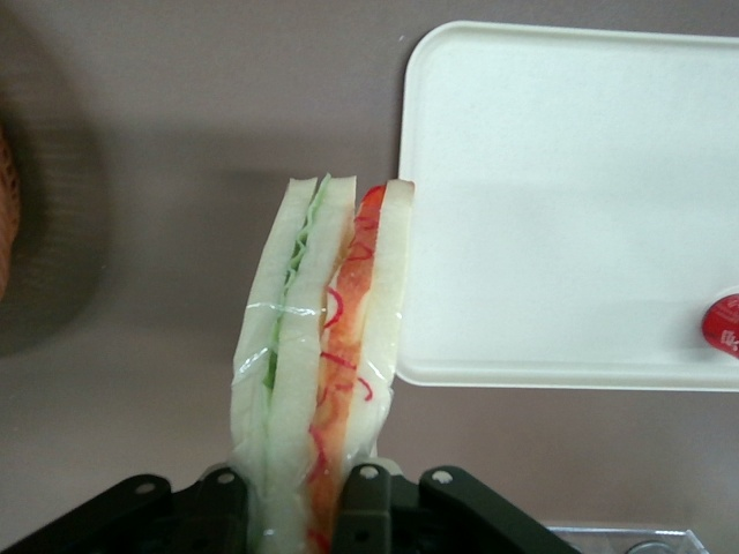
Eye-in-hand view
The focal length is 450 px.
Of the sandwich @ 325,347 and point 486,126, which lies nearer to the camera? the sandwich @ 325,347
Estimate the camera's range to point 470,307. 35.9 cm
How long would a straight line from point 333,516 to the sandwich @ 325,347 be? 4.4 cm
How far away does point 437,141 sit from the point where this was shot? 31.1 cm
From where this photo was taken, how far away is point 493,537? 9.4 cm
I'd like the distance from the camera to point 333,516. 10.7 cm
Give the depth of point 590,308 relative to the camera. 36.2 cm
